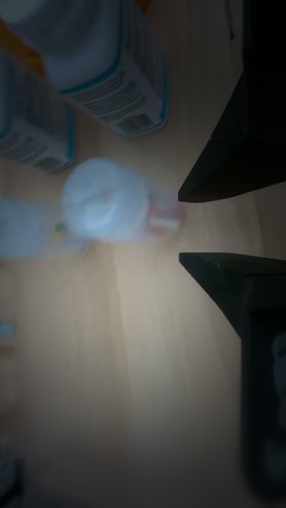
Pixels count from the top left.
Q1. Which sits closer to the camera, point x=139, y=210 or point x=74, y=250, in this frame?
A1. point x=139, y=210

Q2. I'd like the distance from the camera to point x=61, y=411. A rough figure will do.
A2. about 19 centimeters

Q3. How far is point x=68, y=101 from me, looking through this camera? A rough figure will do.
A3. about 18 centimeters

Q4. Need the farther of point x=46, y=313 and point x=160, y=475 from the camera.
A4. point x=46, y=313

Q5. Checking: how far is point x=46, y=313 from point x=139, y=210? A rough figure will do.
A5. about 13 centimeters

